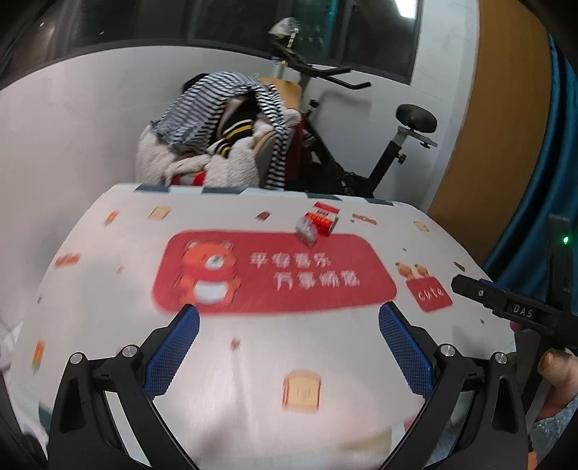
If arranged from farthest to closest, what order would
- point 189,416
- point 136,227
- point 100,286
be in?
1. point 136,227
2. point 100,286
3. point 189,416

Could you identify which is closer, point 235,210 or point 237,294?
point 237,294

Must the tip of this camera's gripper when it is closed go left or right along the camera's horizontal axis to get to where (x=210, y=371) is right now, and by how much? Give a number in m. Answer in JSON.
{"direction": "left", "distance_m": 0.083}

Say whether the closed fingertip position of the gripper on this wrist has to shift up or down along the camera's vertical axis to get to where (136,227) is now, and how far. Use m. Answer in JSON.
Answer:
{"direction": "up", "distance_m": 0.061}

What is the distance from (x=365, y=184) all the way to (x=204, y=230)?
2.900ft

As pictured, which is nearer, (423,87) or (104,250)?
(104,250)

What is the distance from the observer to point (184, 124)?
0.70 metres

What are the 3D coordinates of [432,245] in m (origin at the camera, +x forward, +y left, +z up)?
(0.476, -0.368, -0.012)

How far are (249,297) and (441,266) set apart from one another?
417 millimetres

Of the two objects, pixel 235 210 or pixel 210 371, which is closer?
pixel 210 371

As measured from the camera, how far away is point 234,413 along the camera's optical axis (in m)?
0.17

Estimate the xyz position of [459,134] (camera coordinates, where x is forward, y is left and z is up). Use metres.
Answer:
(0.490, -0.551, 0.340)

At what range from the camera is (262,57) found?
110.4 cm

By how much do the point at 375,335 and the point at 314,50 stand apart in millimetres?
1827

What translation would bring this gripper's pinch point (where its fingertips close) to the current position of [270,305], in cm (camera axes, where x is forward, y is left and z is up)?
(15.7, 2.3, -5.1)

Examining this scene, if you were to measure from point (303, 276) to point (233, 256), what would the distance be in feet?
0.38

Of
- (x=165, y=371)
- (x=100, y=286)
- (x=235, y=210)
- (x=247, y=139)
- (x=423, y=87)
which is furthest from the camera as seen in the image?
(x=423, y=87)

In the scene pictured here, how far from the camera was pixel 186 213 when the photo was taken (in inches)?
16.81

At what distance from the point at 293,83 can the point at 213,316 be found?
3.431 feet

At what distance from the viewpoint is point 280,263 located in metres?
0.35

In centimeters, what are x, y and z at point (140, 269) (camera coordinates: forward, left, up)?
(28.8, 22.7, -4.5)

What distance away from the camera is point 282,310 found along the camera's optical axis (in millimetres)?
283

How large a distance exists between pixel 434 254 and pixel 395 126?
945 millimetres

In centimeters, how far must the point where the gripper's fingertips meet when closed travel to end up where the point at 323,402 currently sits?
15.5

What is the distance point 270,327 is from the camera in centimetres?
26.1

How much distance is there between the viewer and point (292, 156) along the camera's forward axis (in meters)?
0.94

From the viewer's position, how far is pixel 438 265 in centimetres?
41.3
